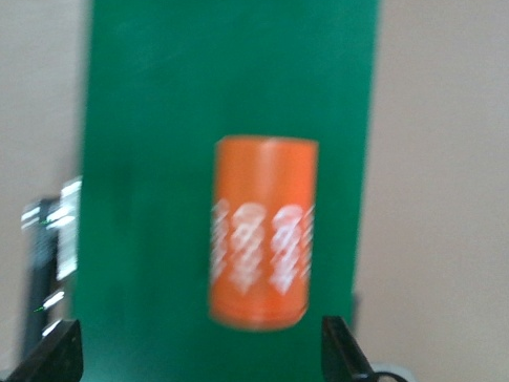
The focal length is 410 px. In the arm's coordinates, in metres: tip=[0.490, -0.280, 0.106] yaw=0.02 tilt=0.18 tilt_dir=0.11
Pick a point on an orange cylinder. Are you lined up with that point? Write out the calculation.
Orange cylinder: at (264, 174)
Where the gripper would land: (194, 288)
Offset right in the image ≈ 0.032 m
Offset up in the image ≈ 0.059 m
Image right, in the arm's axes = (cos(yaw), sin(yaw)) = (cos(0.02), sin(0.02)) = (1.000, 0.020)
Image up, in the arm's axes = (-sin(yaw), cos(yaw)) = (-0.020, 1.000)
Move = offset right * image right + offset up * image up = 0.032 * (1.000, 0.020) + 0.059 * (-0.020, 1.000) = (0.031, 0.060) m
Goal = tip + move = (0.490, -0.280) + (0.031, 0.060) = (0.521, -0.220) m
Length of the move = sqrt(0.031^2 + 0.060^2) = 0.068 m
Lined up (within 0.02 m)? 0.068 >= 0.02, so no
